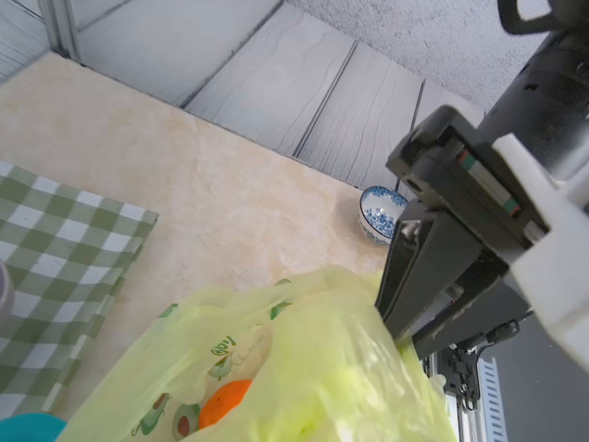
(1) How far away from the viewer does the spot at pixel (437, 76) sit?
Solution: 60.5 cm
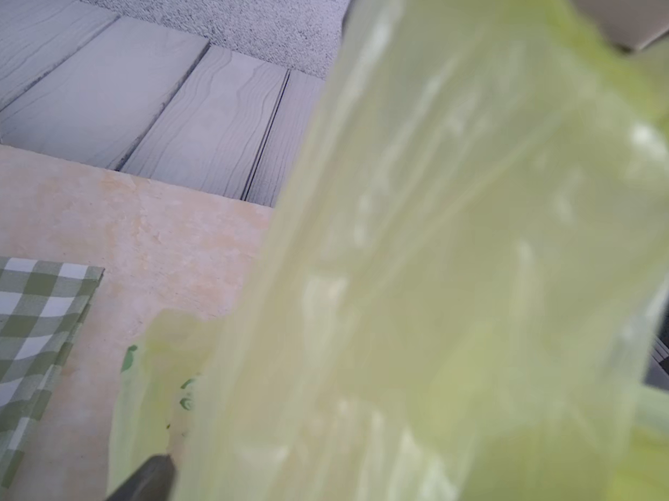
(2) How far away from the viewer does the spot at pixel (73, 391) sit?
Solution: 31.4 cm
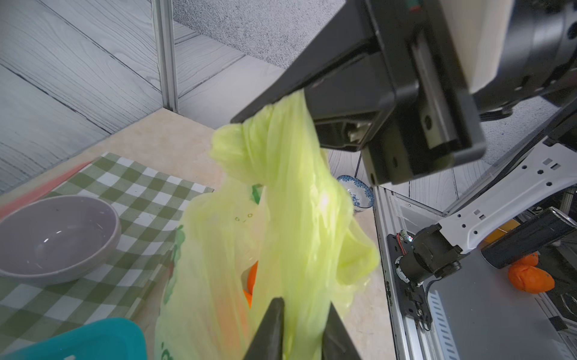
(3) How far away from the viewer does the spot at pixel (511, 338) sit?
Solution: 46.8 cm
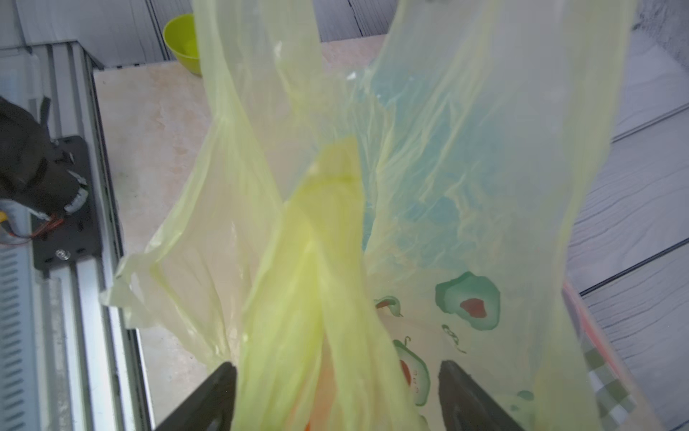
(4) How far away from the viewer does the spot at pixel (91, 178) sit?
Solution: 36.6 cm
